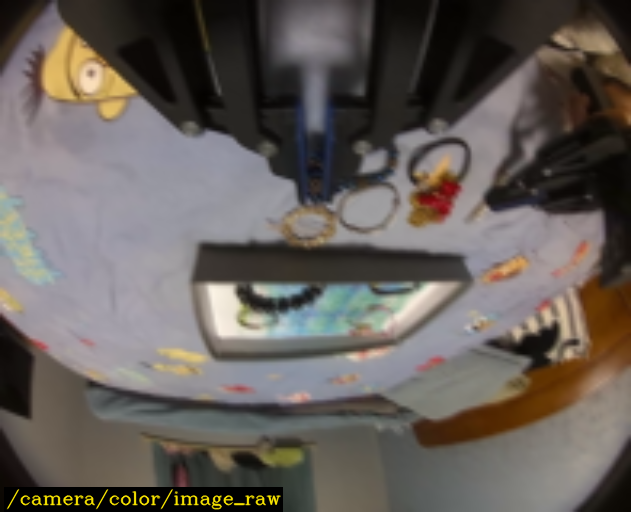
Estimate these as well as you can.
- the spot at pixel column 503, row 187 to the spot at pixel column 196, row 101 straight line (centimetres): 22.3
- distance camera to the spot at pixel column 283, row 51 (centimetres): 8.5
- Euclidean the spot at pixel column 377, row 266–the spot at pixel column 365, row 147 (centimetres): 14.4
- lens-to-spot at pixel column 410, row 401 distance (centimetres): 102.7
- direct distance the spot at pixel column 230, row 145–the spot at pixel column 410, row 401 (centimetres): 133.7
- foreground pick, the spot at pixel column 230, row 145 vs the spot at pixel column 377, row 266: spot at pixel column 230, row 145
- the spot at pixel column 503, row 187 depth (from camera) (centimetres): 15.9
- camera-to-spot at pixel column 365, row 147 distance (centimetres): 7.8
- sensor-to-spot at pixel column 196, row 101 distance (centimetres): 5.5
